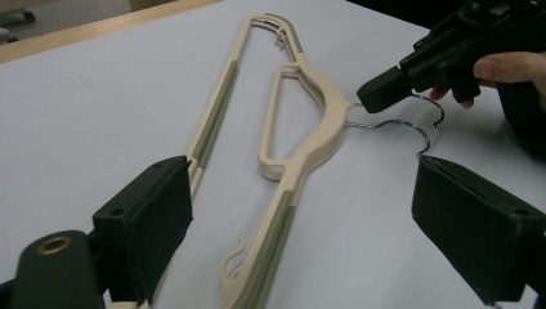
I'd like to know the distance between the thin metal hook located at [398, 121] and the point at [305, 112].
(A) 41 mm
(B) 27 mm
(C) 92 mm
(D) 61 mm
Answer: C
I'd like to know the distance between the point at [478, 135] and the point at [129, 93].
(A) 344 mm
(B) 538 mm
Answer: A
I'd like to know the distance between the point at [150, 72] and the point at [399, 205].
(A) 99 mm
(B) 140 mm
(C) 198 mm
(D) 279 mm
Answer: D
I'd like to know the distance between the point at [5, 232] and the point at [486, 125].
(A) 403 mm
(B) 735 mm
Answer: A
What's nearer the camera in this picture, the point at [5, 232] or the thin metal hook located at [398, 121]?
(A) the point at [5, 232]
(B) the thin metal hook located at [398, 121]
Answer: A
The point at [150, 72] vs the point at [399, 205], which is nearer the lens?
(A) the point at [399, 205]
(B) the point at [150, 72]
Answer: A
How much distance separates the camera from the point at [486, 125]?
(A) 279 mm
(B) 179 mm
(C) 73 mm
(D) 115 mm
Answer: A
